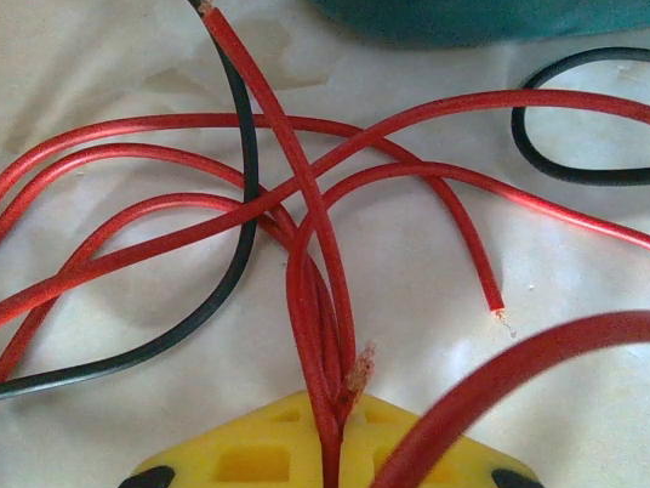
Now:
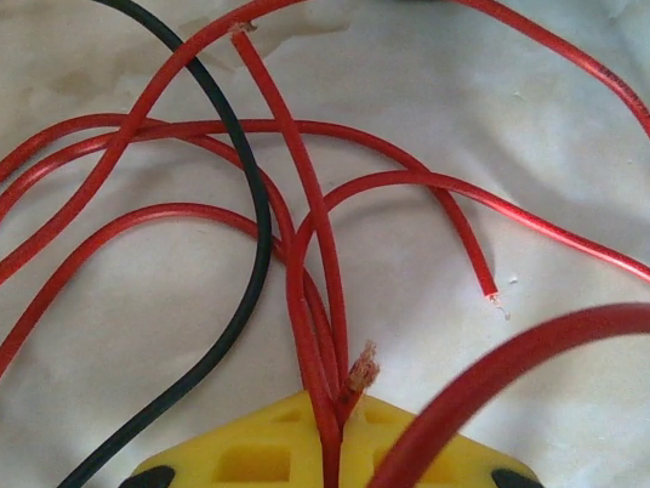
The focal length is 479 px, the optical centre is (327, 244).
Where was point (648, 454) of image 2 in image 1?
out of view
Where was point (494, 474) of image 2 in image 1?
on the gripper
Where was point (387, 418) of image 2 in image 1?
on the gripper
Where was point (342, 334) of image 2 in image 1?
on the gripper
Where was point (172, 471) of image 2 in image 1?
on the gripper
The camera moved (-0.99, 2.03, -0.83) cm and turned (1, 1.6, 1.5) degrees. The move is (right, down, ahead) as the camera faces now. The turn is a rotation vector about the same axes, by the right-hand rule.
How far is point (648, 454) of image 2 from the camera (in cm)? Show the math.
Match in image 1: out of view, so can't triangulate
Depth by eye ~ 10.1 cm
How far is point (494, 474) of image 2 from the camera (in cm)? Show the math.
Match in image 1: it moves with the camera, so can't triangulate
Depth by eye ~ 6.2 cm
